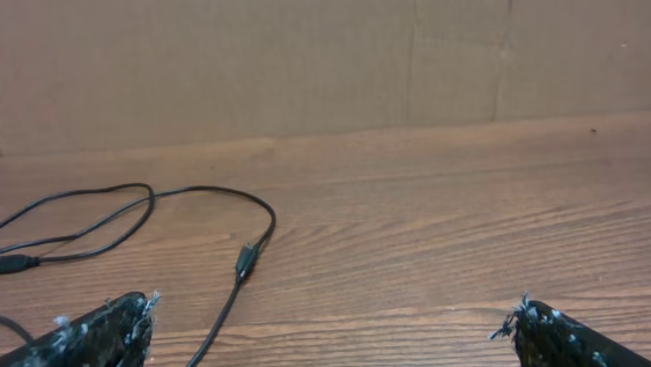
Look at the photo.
Between point x=555, y=173 and the plain beige wall @ x=316, y=43, the greater distance from the camera belongs to the plain beige wall @ x=316, y=43.
Point x=209, y=266 lies at a distance from the plain beige wall @ x=316, y=43 of about 36.5 centimetres.
The camera sees point x=572, y=339 at a depth of 7.2 centimetres.
The distance from the camera to point x=568, y=116 is 62.0 centimetres.
Checking point x=209, y=266 against point x=357, y=87, the one with less depth is point x=209, y=266.
Of point x=214, y=204 and point x=61, y=357, nearest the camera position is point x=61, y=357.
The distance separating point x=568, y=116 and point x=555, y=173 is roughly 21.9 centimetres.
